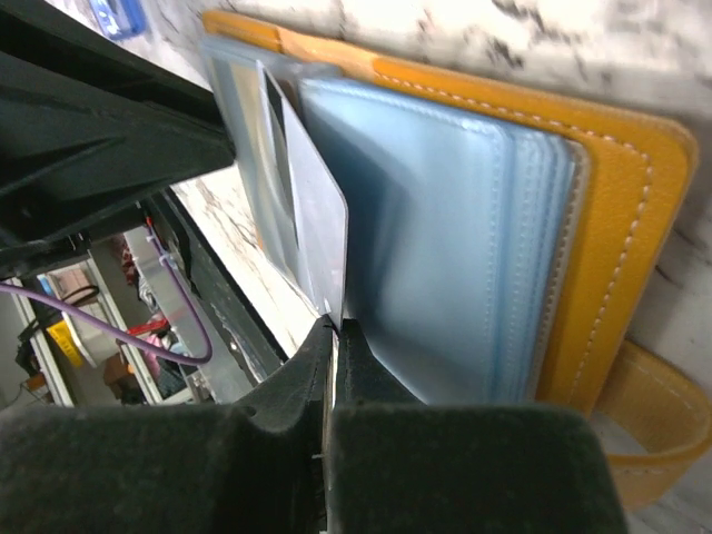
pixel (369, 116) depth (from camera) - 0.094 metres
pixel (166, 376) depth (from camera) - 2.024 metres
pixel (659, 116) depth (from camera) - 0.061 metres
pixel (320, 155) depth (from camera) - 0.113 metres
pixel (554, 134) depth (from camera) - 0.068 metres
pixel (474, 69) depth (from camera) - 0.082 metres
